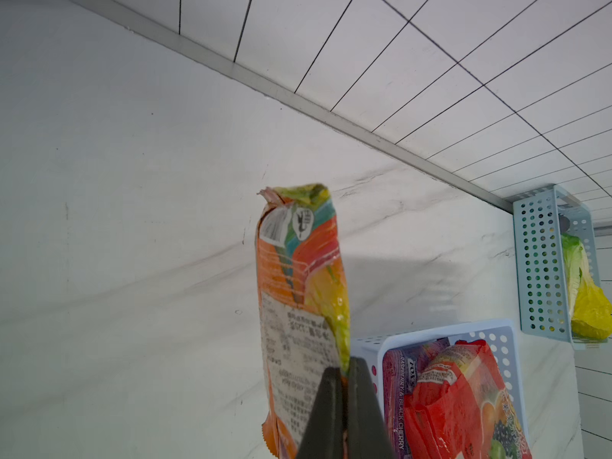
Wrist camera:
**How much distance separates the camera from the surface at <430, 215>? (in mm) Digits only.**
417

**How much distance separates the camera from the surface at <320, 347>? (in mm) Digits only.**
93

**How much distance separates the camera from the surface at <75, 39>? (in mm) Digits only.**
235

**How much distance separates the camera from the surface at <50, 170>? (in mm) Digits only.**
215

**How much distance separates the camera from the surface at <143, 68>? (in mm) Digits only.**
254

**How much distance separates the camera from the surface at <155, 59>? (in mm) Digits only.**
260

